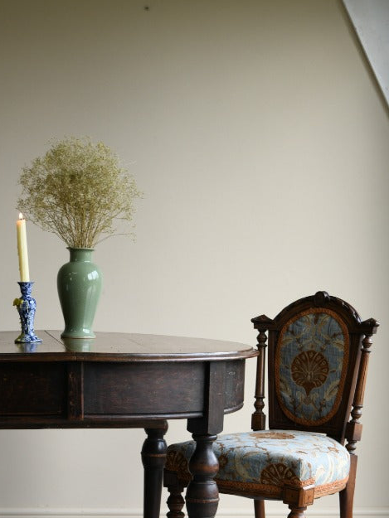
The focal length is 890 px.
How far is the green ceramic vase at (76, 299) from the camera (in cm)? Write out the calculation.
Opposite edges: (79, 248), (79, 339)
Physical size ≈ 27.7 cm
Size in the image = 339 - 248 = 91 px
Distance from the camera = focal length × physical size / size in the image = 890 × 27.7 / 91 = 270.9 cm
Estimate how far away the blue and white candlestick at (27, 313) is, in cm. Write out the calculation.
Opposite edges: (24, 281), (28, 345)
Physical size ≈ 18.6 cm
Size in the image = √((28 - 24)² + (345 - 281)²) = 64 px
Distance from the camera = focal length × physical size / size in the image = 890 × 18.6 / 64 = 258.7 cm
